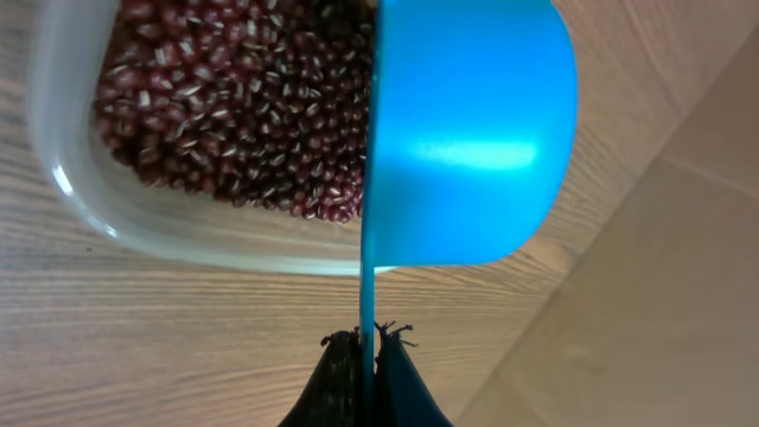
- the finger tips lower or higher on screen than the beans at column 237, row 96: Lower.
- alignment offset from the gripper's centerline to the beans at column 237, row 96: 5cm to the left; 5cm up.
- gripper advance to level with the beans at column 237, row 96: 7cm.
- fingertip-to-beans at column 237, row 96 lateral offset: 5cm to the left.
